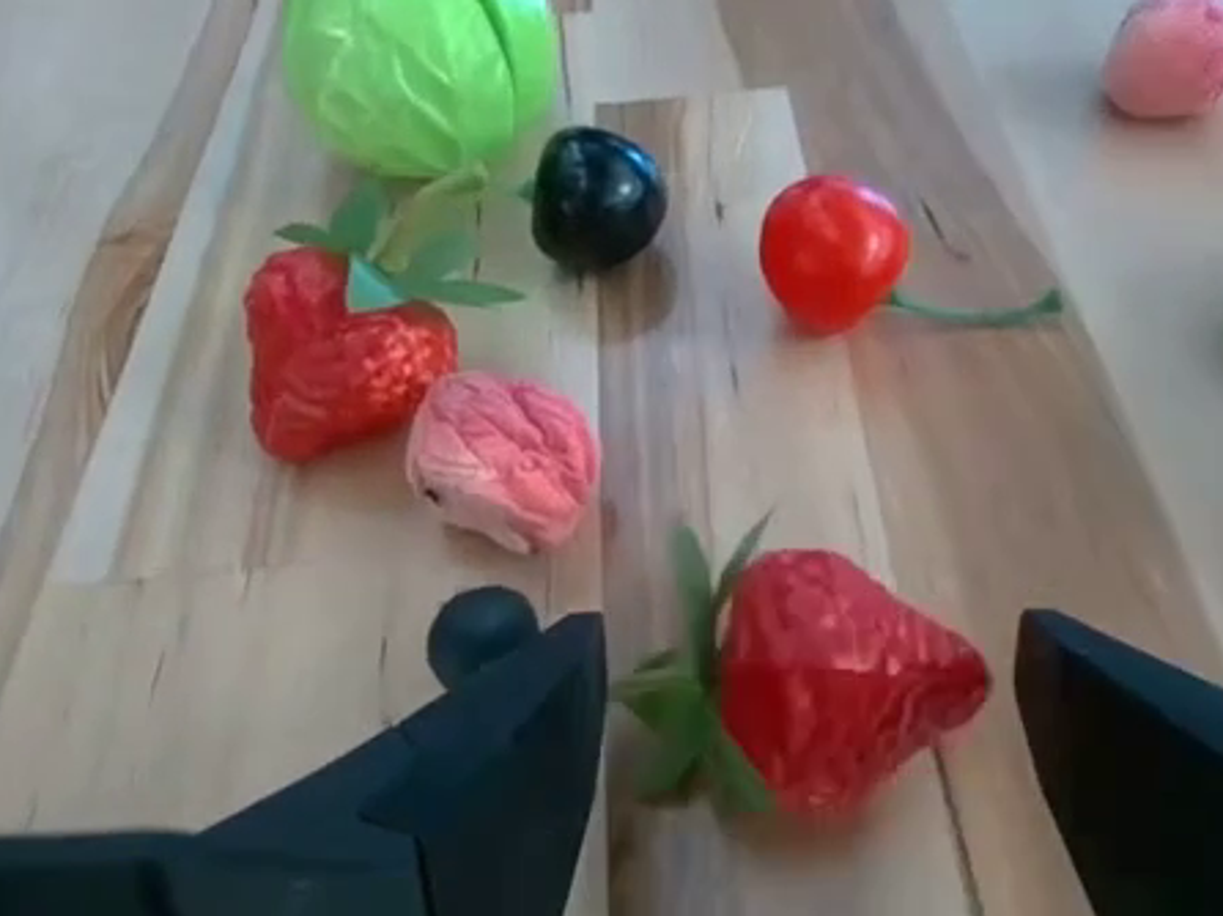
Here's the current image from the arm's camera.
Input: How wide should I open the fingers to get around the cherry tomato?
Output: About 2.5 centimetres
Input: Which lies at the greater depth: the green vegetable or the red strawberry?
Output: The green vegetable
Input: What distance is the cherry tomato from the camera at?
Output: About 14.6 centimetres
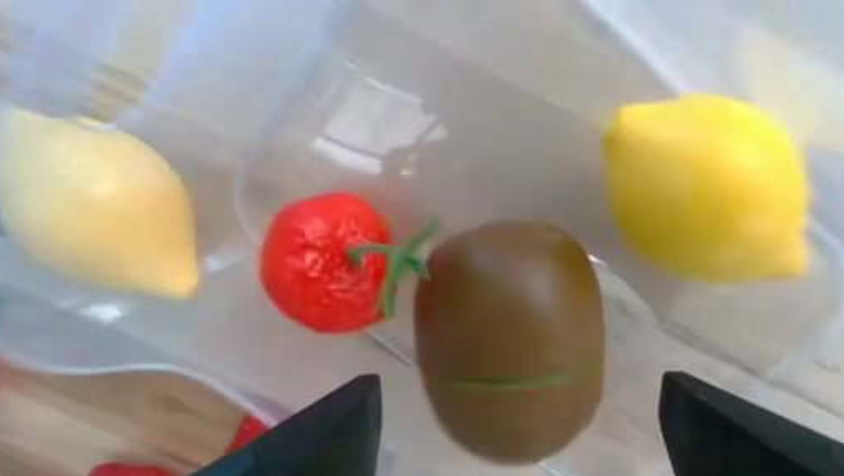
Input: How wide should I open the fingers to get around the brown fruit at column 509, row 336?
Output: About 4.8 centimetres
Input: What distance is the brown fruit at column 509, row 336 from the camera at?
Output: About 12.5 centimetres
